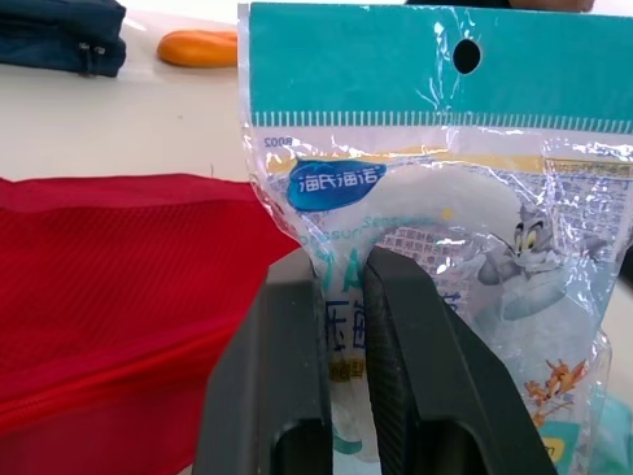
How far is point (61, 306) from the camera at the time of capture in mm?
208

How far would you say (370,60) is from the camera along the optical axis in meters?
0.088

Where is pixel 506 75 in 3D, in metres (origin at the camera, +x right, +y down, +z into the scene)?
(0.034, -0.029, 0.092)

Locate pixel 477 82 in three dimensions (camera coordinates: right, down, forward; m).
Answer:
(0.029, -0.028, 0.092)

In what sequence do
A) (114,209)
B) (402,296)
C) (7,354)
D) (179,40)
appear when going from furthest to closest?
(179,40), (114,209), (7,354), (402,296)

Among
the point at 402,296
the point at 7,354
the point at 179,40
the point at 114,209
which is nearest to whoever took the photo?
the point at 402,296

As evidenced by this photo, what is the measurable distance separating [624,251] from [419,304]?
0.179 feet

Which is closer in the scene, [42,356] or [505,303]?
[505,303]

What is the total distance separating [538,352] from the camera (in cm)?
11.1

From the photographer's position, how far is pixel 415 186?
0.091 m

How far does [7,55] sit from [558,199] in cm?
42.7

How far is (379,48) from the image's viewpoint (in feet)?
0.286

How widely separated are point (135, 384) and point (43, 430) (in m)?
0.034

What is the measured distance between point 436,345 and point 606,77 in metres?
0.062

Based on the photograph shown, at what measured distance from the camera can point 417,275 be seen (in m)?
0.090

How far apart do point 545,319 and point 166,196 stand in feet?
0.802

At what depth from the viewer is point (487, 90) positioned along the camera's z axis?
0.303 feet

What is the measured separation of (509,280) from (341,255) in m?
0.036

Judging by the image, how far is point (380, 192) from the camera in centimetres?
8.9

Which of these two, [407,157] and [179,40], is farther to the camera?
[179,40]

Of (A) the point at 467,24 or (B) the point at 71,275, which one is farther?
(B) the point at 71,275

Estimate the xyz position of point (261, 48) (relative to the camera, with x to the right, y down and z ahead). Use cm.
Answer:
(-0.9, -3.2, 8.4)

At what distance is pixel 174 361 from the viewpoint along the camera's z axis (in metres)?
0.203
